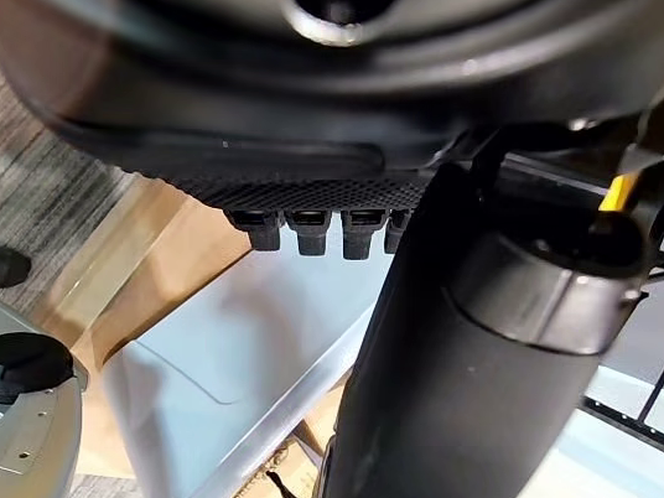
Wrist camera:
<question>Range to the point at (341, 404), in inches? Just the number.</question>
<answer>3.1</answer>
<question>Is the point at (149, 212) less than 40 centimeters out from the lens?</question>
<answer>No</answer>
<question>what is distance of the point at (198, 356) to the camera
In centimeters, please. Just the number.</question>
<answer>45.9</answer>
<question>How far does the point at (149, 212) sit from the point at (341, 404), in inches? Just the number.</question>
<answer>24.0</answer>
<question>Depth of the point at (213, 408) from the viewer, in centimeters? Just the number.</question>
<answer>38.2</answer>
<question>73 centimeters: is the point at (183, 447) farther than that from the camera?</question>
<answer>No</answer>
